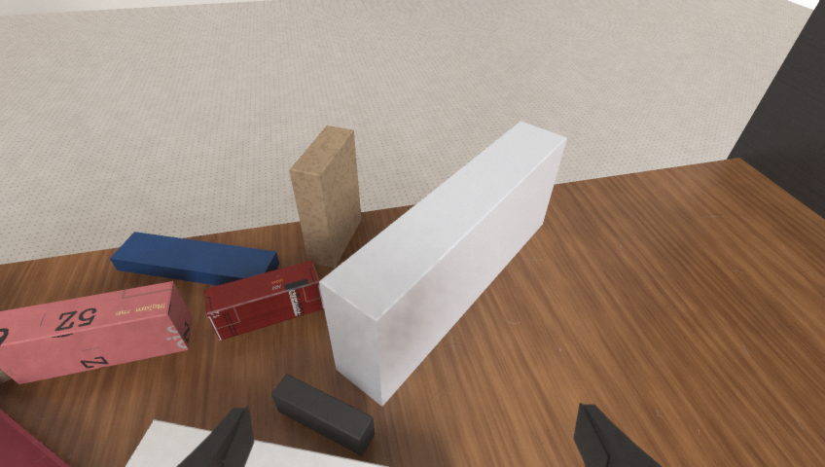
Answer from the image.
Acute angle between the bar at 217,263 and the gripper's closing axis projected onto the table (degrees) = 11°
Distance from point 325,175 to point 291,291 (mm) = 77 millimeters
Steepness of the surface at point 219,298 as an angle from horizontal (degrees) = 0°
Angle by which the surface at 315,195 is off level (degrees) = 90°
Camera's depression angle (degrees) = 43°
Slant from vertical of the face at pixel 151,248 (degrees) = 90°
